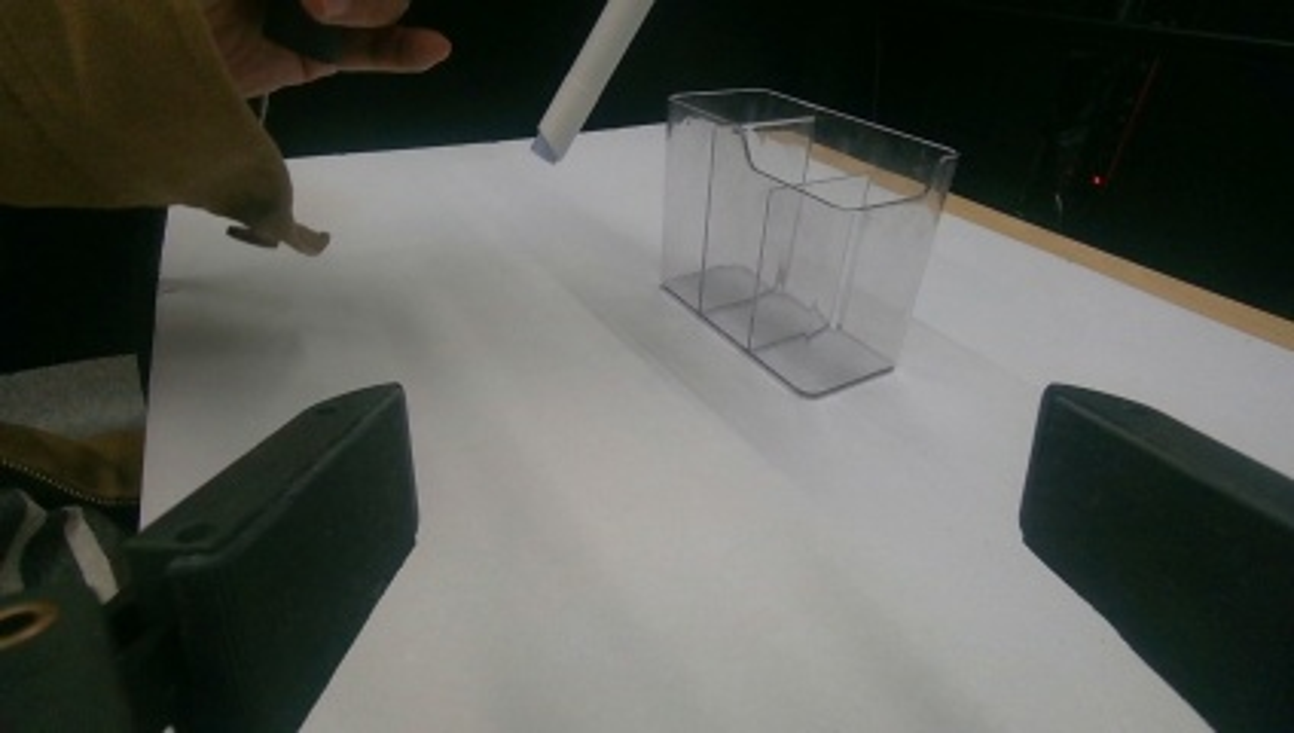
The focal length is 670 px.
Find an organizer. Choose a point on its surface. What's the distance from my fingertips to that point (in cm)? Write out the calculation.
Where the fingertips would meet: pixel (698, 404), depth: about 11.2 cm
Organizer: pixel (804, 230), depth: about 25.6 cm
Ahead = object depth - fingertip depth = 25.6 - 11.2 = 14.4 cm
Right of the fingertips: about 5.2 cm
Down from the fingertips: about -5.9 cm
Distance = sqrt(ahead^2 + right^2 + down^2) = sqrt(14.4^2 + 5.2^2 + (-5.9)^2) = 16.4 cm
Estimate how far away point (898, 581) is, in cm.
20.7
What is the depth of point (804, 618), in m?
0.193
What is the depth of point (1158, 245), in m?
1.748
